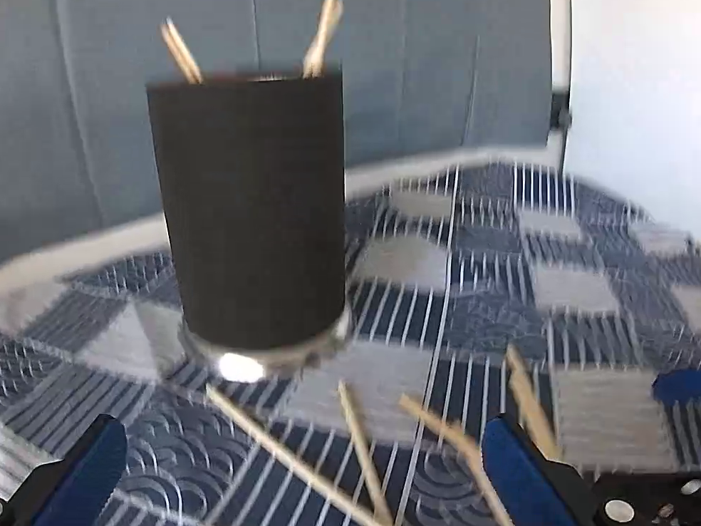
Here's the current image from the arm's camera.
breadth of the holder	97 mm.
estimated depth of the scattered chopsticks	180 mm.
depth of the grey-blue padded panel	301 mm.
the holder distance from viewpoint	208 mm.
